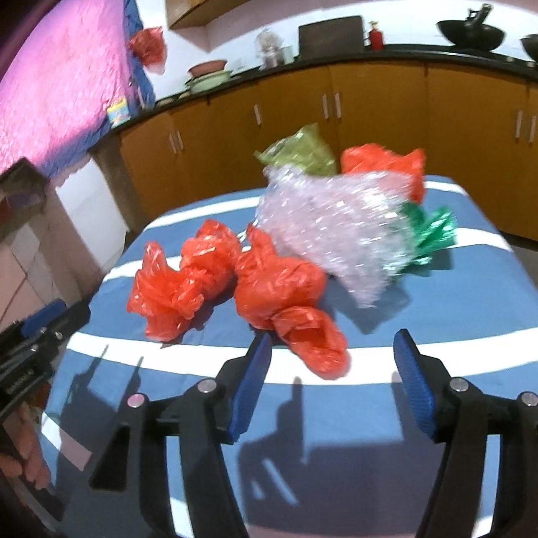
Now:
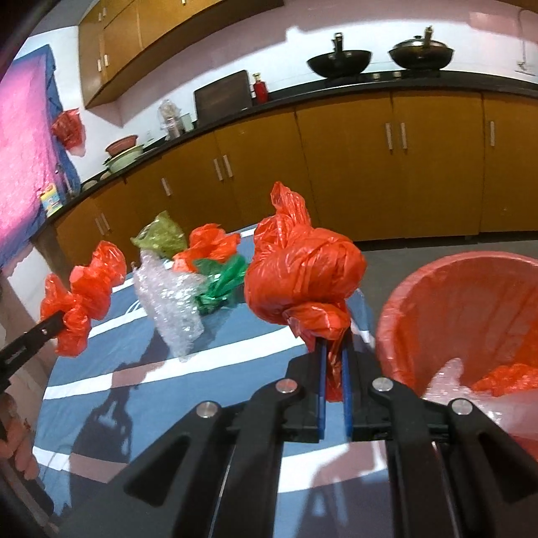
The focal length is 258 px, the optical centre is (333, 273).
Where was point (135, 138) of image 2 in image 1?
[224, 63]
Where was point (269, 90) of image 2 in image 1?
[385, 41]
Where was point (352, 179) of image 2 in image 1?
[470, 155]
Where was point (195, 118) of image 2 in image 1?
[297, 52]
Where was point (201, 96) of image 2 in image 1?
[308, 32]
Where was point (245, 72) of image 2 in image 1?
[360, 17]
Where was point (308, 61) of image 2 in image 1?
[439, 23]
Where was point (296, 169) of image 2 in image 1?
[414, 127]
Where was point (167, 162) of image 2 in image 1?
[265, 88]
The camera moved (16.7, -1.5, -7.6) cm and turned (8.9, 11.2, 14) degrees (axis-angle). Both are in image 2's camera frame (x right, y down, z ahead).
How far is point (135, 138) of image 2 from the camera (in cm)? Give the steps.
Same point in image 1: (224, 63)
Lens distortion: too large to triangulate
Depth ≈ 133.1 cm
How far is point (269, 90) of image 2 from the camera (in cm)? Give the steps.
Same point in image 1: (385, 41)
Lens distortion: too large to triangulate
Depth ≈ 125.1 cm
